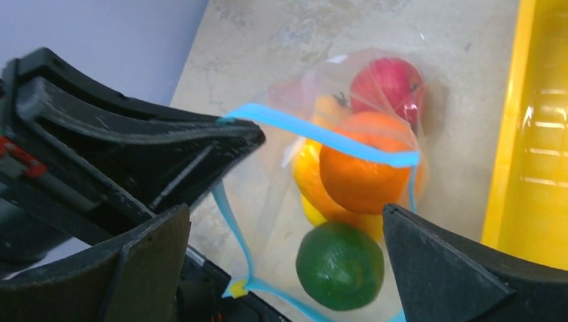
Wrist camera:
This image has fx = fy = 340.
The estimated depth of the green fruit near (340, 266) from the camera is 22.6cm.
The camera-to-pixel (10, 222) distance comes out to 14.7cm.
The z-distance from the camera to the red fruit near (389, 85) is 31.8cm.
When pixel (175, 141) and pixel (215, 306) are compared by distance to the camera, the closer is pixel (175, 141).
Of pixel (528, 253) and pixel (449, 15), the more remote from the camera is pixel (449, 15).
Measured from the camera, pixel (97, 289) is 8.1cm away.
